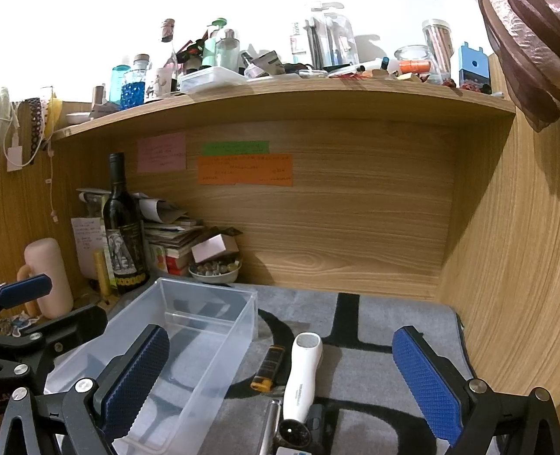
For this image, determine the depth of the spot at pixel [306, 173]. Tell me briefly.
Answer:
Looks like 50.6 cm.
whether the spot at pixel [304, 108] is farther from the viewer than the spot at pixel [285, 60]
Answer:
no
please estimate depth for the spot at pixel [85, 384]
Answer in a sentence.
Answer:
It's about 5.7 cm away.
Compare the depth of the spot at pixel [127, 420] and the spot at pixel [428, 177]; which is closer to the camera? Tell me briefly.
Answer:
The spot at pixel [127, 420], by the look of it.
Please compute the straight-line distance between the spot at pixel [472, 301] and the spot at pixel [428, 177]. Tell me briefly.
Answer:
Straight line: 24.1 cm.
